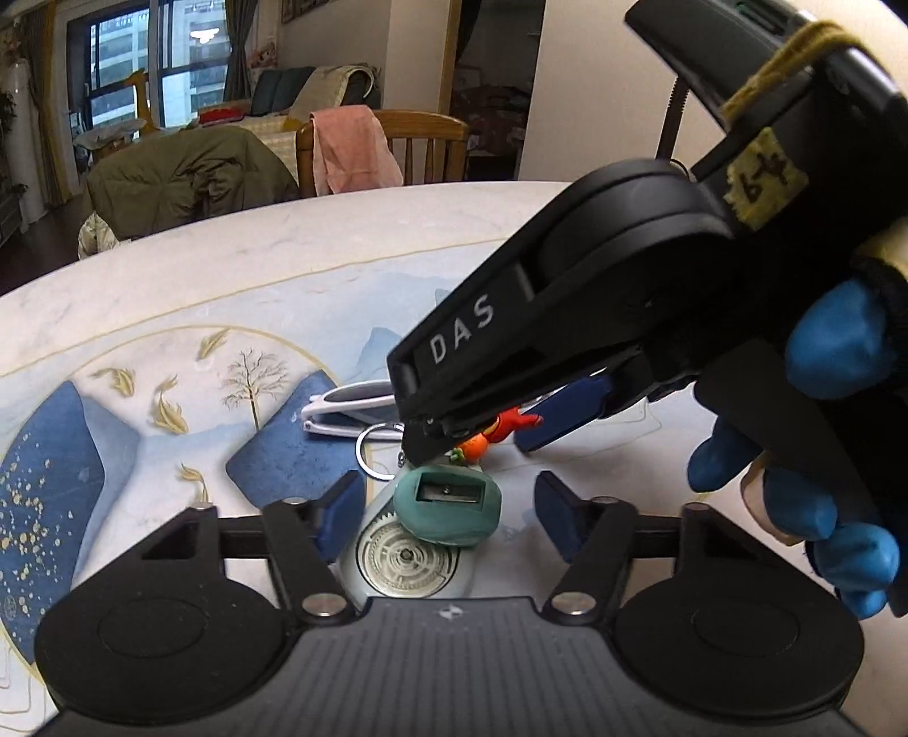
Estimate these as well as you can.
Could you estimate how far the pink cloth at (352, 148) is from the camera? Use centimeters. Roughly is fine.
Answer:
90 cm
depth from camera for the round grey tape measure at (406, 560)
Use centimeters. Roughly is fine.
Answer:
15 cm
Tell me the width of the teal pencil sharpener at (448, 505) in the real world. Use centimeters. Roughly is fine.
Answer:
4 cm
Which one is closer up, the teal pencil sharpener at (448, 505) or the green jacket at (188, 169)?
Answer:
the teal pencil sharpener
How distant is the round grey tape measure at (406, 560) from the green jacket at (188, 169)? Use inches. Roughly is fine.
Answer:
43 in
